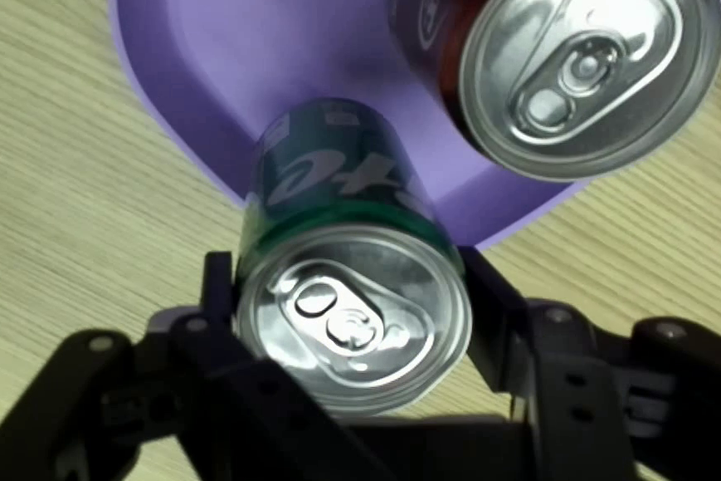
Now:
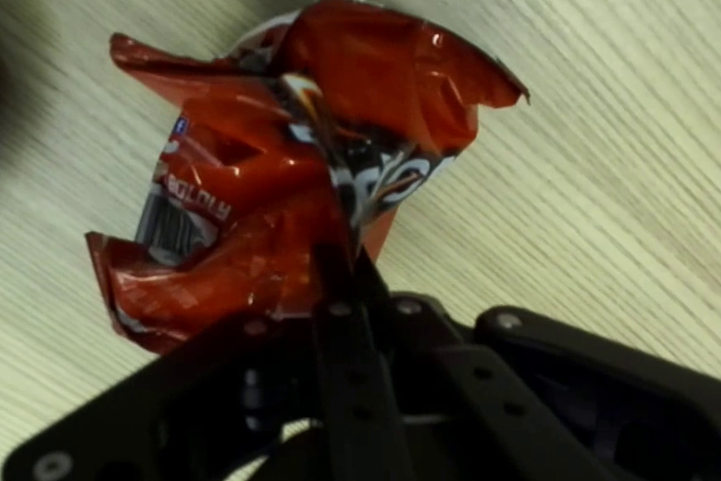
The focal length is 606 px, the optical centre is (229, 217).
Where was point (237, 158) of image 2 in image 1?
out of view
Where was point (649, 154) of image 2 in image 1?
out of view
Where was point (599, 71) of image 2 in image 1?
out of view
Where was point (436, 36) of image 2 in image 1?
out of view
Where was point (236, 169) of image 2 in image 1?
out of view
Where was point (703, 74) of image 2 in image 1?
out of view
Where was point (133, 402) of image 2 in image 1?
on the gripper
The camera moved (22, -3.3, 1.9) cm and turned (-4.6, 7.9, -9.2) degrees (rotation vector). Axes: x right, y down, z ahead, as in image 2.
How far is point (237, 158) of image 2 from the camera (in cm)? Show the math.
Same point in image 1: out of view, so can't triangulate
Depth by eye ≈ 15.2 cm
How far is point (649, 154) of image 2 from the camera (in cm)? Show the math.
Same point in image 1: out of view, so can't triangulate
Depth by eye ≈ 21.1 cm
